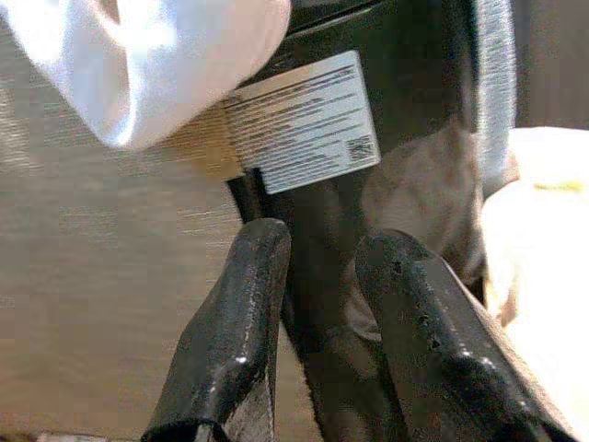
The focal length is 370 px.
<question>Tell me how wide the white printed label at <304, 121> is. Round it. Say it as you would aloud.</question>
<answer>six centimetres</answer>
<question>What's the depth of the white printed label at <304, 121> in this frame? Round it. Say it as you would aloud.</question>
<answer>fifteen centimetres</answer>
